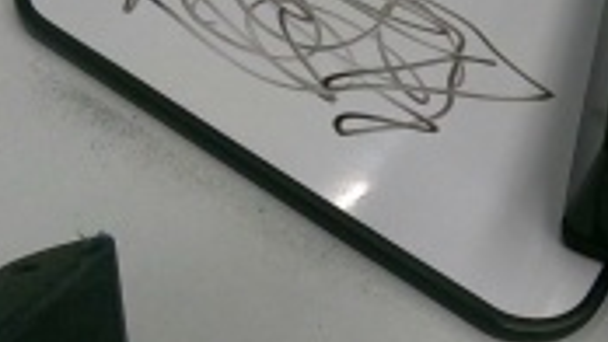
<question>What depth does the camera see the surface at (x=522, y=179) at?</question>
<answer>The depth is 173 millimetres.</answer>
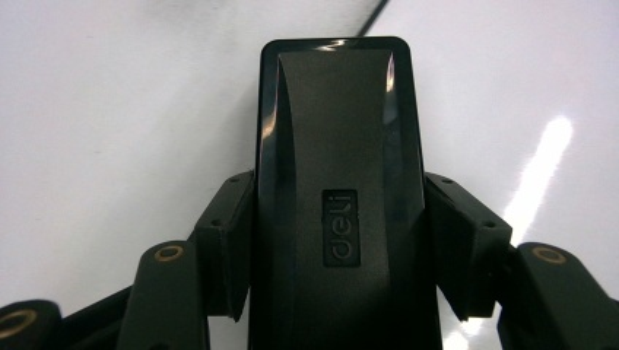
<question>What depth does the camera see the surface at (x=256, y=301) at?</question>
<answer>The depth is 73 millimetres.</answer>
